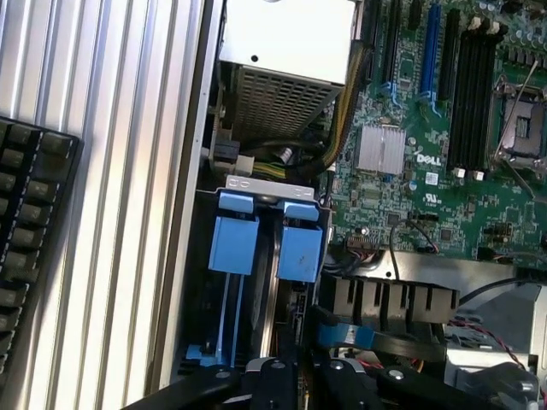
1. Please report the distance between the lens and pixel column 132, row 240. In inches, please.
12.0 in
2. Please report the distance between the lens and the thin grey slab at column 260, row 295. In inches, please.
7.1 in
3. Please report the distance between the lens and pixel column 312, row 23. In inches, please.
6.3 in
